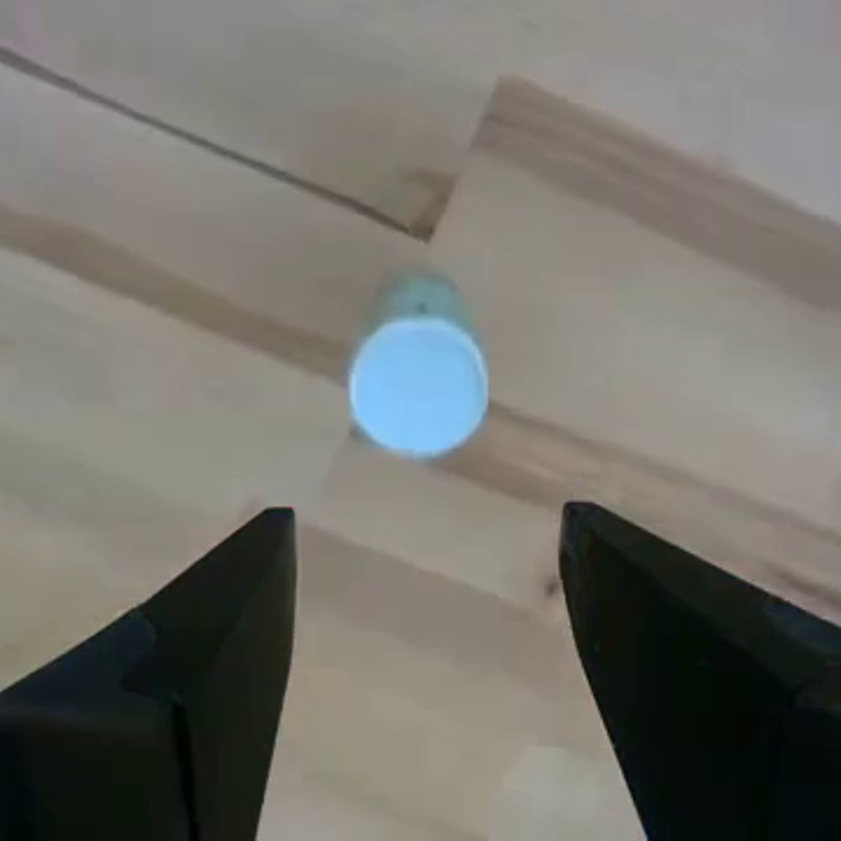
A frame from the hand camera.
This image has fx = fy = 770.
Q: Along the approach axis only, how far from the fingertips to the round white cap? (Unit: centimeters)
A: 3.8 centimetres
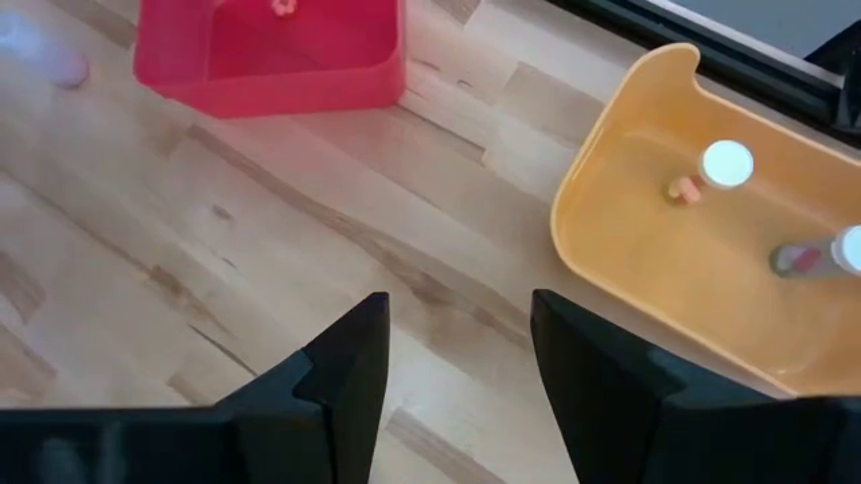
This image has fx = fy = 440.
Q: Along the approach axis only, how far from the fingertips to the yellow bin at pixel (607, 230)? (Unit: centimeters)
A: 19.0 centimetres
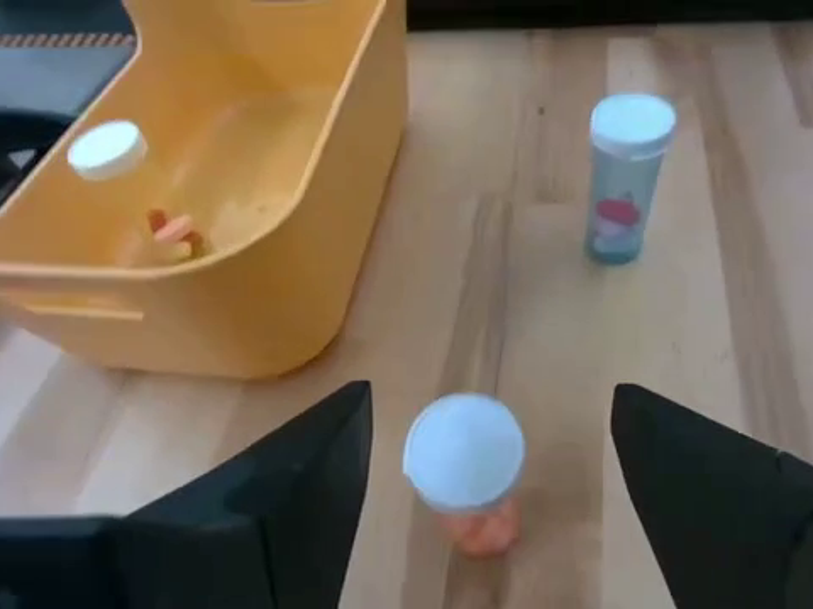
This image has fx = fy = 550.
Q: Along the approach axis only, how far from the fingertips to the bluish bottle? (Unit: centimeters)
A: 9.0 centimetres
